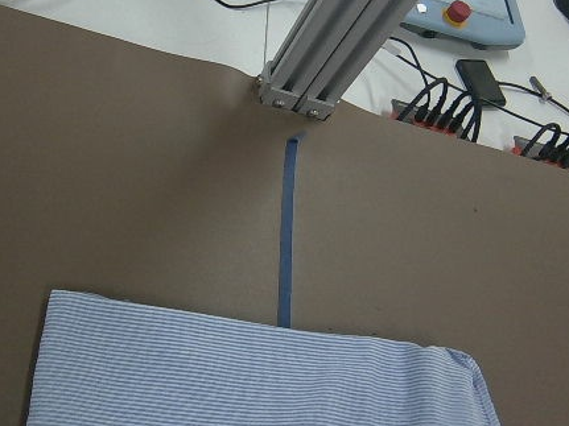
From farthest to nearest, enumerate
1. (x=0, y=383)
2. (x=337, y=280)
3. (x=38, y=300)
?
1. (x=337, y=280)
2. (x=38, y=300)
3. (x=0, y=383)

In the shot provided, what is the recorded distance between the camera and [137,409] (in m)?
0.380

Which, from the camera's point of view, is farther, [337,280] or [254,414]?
[337,280]

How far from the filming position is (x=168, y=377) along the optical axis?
396mm

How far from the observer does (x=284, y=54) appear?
0.494 meters

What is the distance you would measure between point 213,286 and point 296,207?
0.336 feet

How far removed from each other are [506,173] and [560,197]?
2.47 inches

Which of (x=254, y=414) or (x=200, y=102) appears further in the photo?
(x=200, y=102)

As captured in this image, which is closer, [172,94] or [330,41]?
[330,41]

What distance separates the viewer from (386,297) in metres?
0.497

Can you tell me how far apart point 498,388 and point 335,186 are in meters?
0.202

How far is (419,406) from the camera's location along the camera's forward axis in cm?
45.2

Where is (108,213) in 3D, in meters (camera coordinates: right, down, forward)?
(-0.126, 0.000, 0.433)

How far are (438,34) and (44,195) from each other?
0.606 metres

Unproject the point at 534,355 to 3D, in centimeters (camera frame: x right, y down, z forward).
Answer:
(20.3, 11.6, 52.9)

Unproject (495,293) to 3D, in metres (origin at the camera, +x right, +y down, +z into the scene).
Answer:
(0.178, 0.068, 0.544)

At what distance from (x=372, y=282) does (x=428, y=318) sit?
0.171 ft

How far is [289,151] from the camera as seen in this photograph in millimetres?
525

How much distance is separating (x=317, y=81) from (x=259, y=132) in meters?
0.065

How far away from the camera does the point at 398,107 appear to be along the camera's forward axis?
0.738 m

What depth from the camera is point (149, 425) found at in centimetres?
37.8

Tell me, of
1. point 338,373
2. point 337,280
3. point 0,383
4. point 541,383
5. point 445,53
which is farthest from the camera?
point 445,53

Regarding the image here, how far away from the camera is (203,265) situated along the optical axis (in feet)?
1.461
